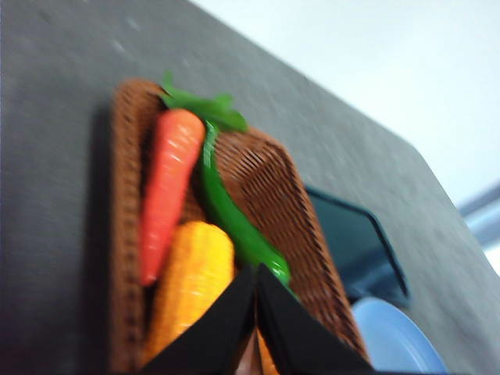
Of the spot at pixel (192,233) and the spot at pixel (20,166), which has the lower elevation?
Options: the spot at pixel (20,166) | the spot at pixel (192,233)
the spot at pixel (20,166)
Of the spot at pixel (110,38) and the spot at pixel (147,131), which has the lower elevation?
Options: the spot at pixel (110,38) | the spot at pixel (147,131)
the spot at pixel (110,38)
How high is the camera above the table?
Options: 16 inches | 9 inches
9 inches
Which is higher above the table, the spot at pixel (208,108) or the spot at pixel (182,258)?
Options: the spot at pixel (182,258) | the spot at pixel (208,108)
the spot at pixel (208,108)
